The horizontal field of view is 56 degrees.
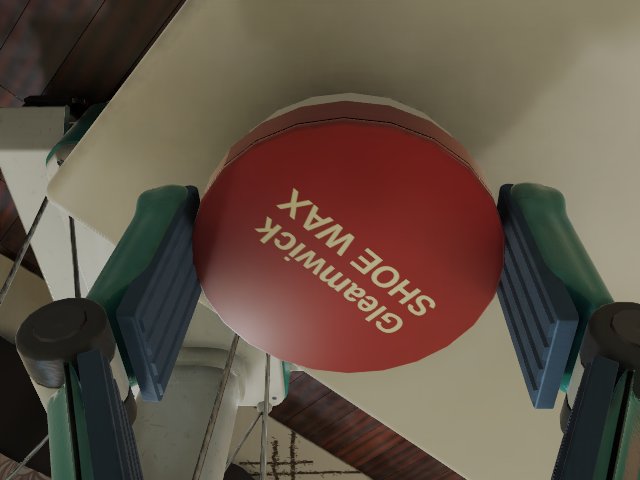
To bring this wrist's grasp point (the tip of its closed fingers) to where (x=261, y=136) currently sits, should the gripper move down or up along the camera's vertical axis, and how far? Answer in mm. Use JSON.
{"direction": "up", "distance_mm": 23}

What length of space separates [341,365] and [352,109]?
67 millimetres

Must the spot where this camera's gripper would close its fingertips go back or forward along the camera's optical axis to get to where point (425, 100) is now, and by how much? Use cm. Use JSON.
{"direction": "forward", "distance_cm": 1.9}

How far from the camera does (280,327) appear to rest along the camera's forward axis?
0.479ft

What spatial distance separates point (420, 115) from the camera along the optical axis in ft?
0.43

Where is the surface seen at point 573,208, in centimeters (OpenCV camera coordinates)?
(7.3, -0.9, 17.2)

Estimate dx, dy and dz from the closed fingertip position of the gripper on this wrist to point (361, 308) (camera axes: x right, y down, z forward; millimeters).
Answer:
(4, 14, 4)

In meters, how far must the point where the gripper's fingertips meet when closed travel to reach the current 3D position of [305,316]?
0.02

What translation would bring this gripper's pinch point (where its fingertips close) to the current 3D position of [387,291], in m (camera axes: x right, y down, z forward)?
(0.009, 0.009, 0.001)

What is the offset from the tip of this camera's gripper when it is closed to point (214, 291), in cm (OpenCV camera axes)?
(-3.1, 1.0, 0.4)

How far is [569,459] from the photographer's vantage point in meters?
0.08

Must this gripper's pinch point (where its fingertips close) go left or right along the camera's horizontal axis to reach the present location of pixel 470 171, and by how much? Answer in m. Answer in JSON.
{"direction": "right", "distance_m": 0.024}

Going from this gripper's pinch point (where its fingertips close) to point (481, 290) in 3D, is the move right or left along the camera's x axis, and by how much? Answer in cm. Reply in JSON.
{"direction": "right", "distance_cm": 3.1}

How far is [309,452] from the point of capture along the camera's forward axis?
150.3 cm

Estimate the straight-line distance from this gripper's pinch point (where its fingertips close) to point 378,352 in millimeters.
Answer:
30

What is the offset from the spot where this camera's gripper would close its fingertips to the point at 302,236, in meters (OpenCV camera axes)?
(-0.010, -0.003, -0.006)

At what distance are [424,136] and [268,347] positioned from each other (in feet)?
0.22

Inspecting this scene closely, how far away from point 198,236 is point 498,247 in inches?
2.56

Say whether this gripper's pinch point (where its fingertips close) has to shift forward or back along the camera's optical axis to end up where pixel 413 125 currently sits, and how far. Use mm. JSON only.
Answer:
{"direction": "back", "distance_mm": 18}

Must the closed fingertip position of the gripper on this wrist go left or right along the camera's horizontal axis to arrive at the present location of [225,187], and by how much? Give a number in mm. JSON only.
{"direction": "left", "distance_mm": 25}
